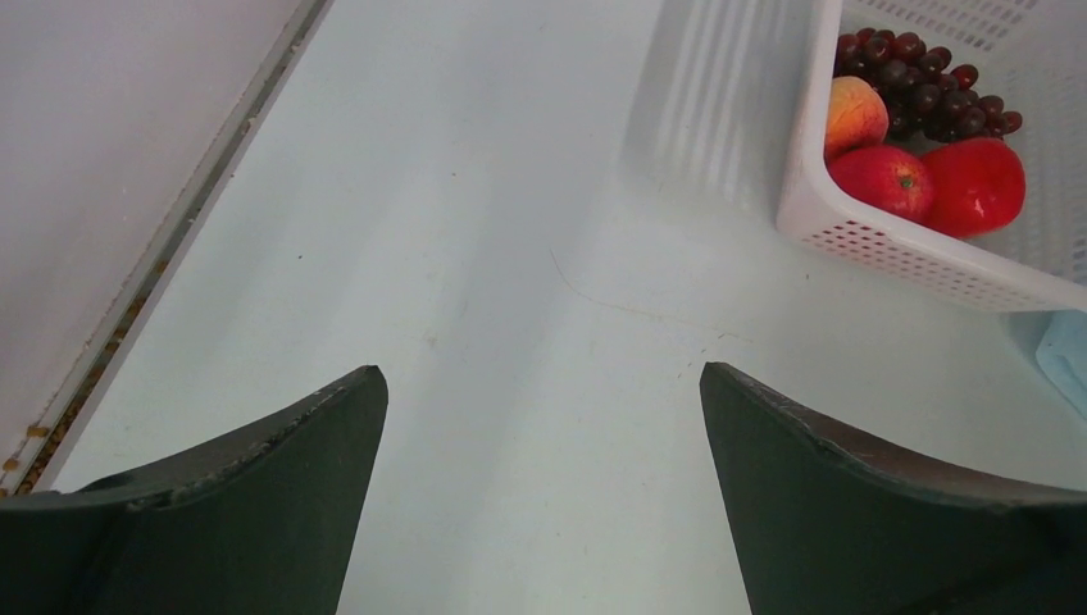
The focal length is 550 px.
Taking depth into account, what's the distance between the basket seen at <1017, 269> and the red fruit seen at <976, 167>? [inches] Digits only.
4.0
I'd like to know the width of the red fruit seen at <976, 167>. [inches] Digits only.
2.4
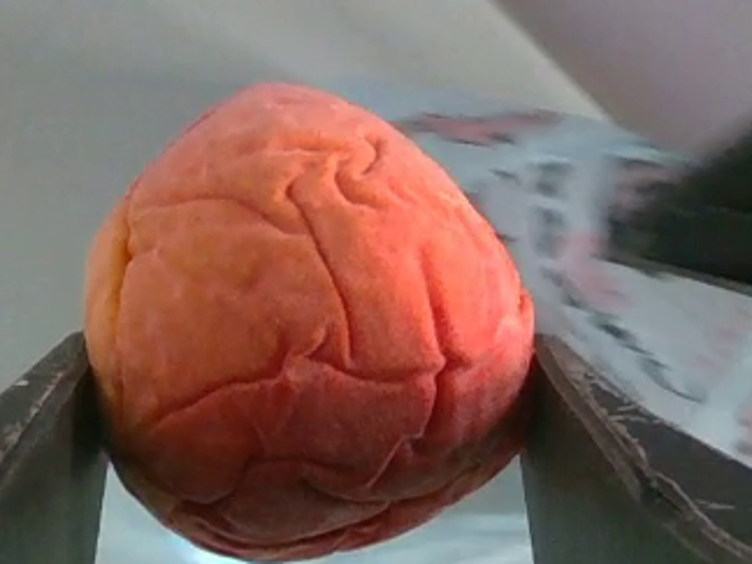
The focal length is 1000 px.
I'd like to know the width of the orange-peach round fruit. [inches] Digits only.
2.1
